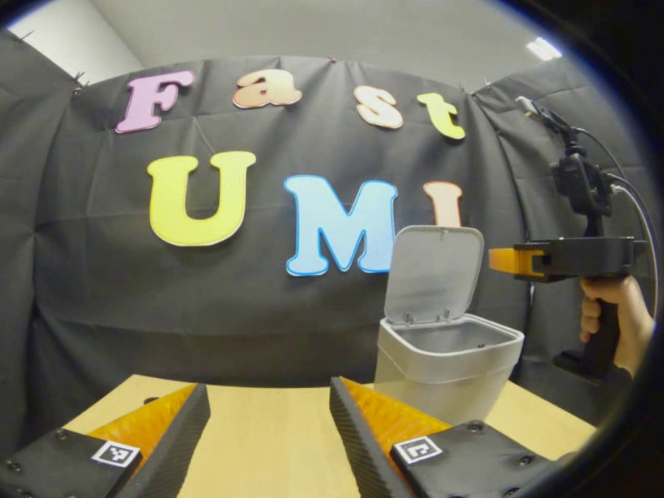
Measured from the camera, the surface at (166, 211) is 0.71 m away.
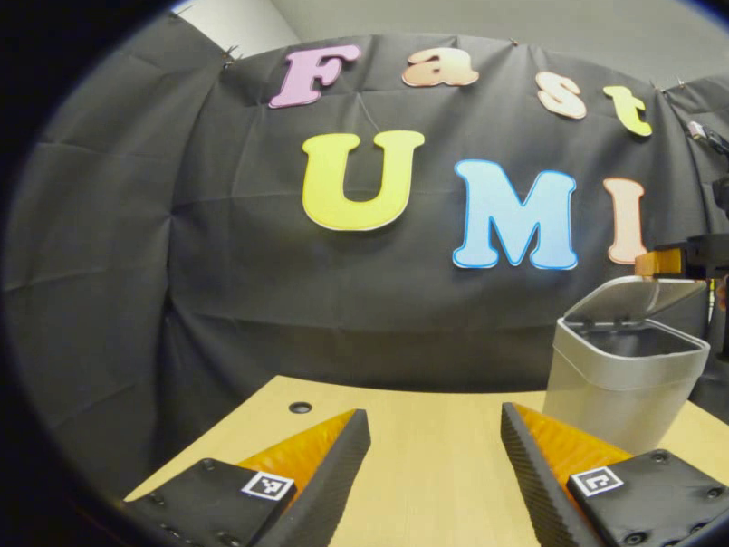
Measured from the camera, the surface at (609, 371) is 0.23 m away.
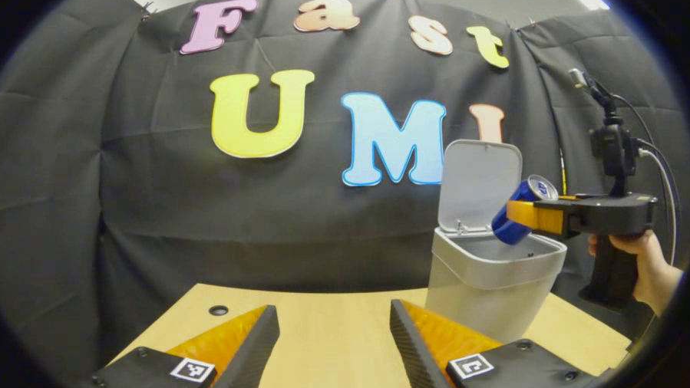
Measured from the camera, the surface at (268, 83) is 0.74 m away.
